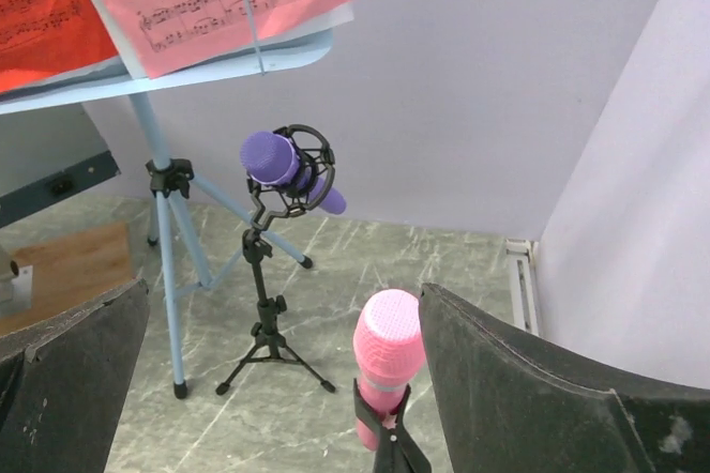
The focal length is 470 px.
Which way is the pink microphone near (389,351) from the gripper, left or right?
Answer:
right
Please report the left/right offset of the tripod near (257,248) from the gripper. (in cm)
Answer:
left by 3.8 cm
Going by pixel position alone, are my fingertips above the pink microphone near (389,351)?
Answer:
yep
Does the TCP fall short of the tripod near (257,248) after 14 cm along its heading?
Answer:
yep
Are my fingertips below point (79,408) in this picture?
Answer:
nope
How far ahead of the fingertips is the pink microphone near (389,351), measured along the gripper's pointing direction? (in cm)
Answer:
3.4 cm
